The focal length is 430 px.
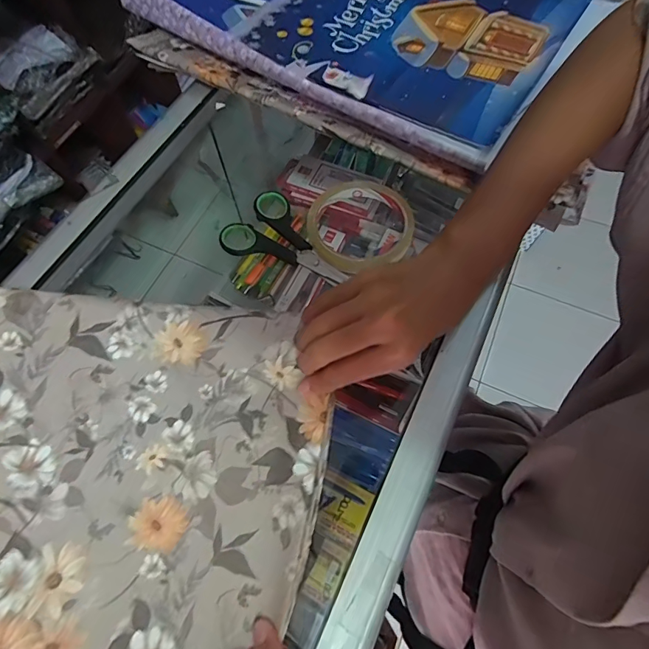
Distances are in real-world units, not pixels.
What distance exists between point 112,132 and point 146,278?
54.5cm

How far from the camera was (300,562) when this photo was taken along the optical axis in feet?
0.868

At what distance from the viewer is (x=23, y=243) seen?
1.165 meters

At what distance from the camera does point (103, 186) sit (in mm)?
398

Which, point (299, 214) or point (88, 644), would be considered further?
point (299, 214)

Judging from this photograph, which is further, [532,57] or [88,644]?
[532,57]

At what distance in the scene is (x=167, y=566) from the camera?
0.255 m

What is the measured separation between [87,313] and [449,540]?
0.356m

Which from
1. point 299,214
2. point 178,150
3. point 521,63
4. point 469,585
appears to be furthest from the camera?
point 178,150

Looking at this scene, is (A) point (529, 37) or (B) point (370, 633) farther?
(A) point (529, 37)

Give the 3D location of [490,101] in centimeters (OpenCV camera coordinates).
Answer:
(16.0, -21.7, 40.4)

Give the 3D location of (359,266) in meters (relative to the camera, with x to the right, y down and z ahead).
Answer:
(0.029, -0.050, 0.356)

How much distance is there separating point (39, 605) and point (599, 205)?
56.9cm

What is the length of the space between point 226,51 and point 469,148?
26.5cm

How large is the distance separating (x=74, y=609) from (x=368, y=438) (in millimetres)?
325

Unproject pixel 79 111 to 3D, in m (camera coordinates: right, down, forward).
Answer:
(-0.680, -0.592, 1.133)

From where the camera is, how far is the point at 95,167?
140.5 centimetres

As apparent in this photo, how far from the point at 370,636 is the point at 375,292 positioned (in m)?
0.200

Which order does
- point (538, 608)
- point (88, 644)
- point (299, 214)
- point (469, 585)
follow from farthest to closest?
point (299, 214), point (469, 585), point (538, 608), point (88, 644)

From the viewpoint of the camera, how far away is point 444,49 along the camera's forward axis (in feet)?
1.484

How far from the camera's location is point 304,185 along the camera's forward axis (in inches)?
23.83

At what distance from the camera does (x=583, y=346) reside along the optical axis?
1.961 ft

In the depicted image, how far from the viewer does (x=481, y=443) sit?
1.485ft
